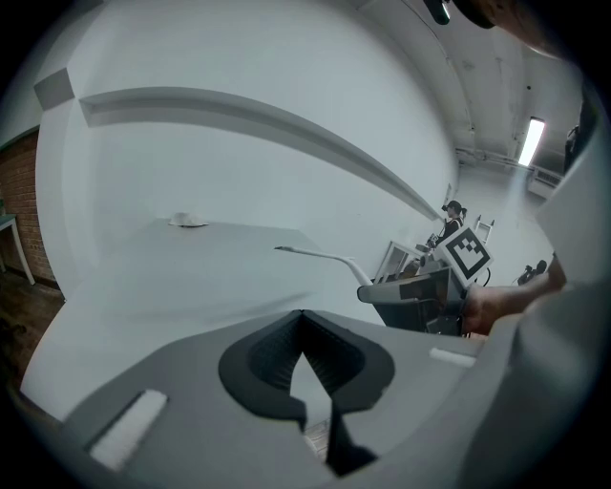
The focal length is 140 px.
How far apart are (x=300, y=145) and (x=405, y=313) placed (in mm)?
1043

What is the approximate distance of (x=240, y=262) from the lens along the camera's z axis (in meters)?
0.510

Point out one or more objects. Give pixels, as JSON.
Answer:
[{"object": "squeegee", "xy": [315, 253]}]

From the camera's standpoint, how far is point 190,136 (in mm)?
558

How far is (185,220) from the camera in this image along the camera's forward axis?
654 millimetres

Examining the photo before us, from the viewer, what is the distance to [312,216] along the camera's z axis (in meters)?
1.139

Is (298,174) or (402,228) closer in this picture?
(298,174)

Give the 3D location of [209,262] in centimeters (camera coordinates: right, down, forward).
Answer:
(-33.5, 6.9, 45.4)

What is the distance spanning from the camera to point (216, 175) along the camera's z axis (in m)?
0.722

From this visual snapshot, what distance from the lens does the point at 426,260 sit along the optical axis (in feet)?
0.617

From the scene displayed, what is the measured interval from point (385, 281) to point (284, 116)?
2470 millimetres

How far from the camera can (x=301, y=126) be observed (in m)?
0.779

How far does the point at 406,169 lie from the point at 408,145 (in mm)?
272

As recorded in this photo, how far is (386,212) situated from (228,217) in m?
1.640

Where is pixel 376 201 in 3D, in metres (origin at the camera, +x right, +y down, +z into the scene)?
(0.772, -0.448, 1.413)

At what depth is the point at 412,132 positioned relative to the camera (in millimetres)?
1158

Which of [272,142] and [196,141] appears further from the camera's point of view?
[272,142]

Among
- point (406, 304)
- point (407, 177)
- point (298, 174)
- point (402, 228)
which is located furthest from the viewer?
point (402, 228)
